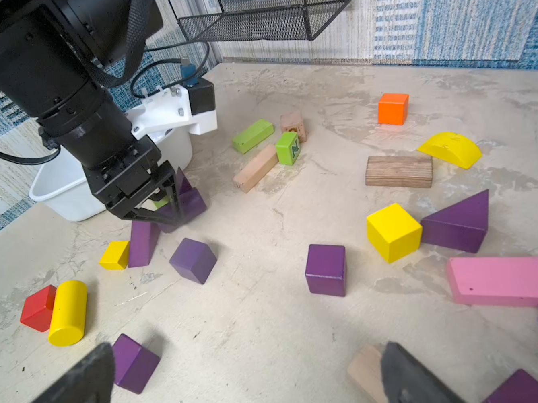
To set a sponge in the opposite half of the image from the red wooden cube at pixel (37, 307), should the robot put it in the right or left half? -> right
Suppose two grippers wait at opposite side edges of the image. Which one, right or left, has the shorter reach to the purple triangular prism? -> right
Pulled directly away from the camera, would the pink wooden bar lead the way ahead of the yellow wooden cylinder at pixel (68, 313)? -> no
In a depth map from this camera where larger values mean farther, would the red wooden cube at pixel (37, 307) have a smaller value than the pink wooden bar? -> no
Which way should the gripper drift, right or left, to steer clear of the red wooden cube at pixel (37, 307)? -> right
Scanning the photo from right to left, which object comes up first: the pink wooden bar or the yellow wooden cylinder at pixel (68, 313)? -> the pink wooden bar
